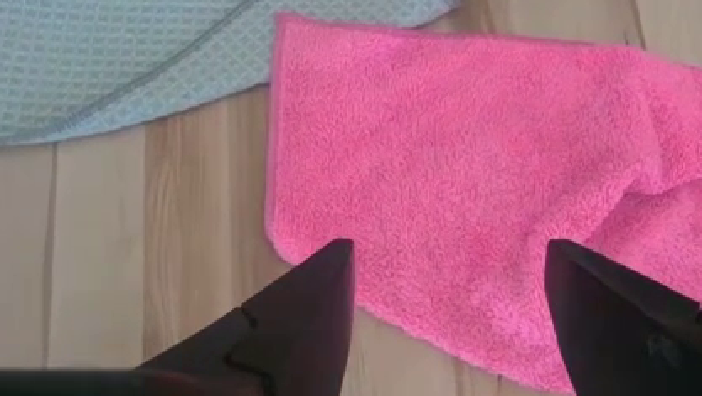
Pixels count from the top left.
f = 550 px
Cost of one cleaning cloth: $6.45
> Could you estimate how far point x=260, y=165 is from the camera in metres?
0.305
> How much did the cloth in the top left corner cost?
The photo can't show how much that cloth cost.
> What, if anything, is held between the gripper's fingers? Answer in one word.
Nothing
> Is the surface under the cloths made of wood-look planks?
Yes, it is.
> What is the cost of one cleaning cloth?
One cleaning cloth costs $6.45.
